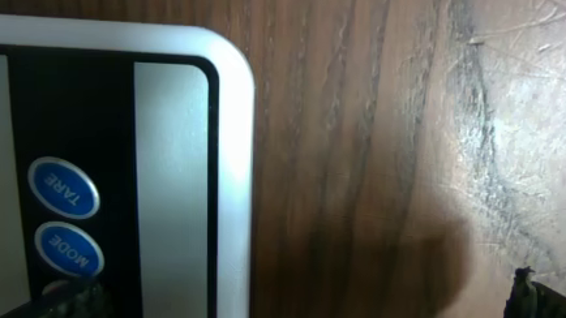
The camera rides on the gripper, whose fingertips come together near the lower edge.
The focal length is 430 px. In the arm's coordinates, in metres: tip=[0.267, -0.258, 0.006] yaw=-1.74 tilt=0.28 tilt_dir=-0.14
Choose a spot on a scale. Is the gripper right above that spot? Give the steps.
Scale: pixel (71, 121)
Spot straight below the gripper: (307, 274)
Gap right in the picture ≈ -0.048 m
Gap up in the picture ≈ 0.042 m
Picture right, in the arm's axes = (cos(yaw), sin(yaw)) = (cos(-1.74), sin(-1.74)) = (-0.168, -0.986)
Picture up, in the arm's axes = (-sin(yaw), cos(yaw)) = (0.986, -0.168)
Move = gap right × picture right + gap up × picture up = -0.048 × (-0.168, -0.986) + 0.042 × (0.986, -0.168) = (0.049, 0.040) m
Goal = tip + move = (0.267, -0.258) + (0.049, 0.040) = (0.316, -0.218) m
Distance to move = √(0.049² + 0.040²) = 0.063 m
Lined up (within 0.02 m)? 0.063 ≥ 0.02, so no
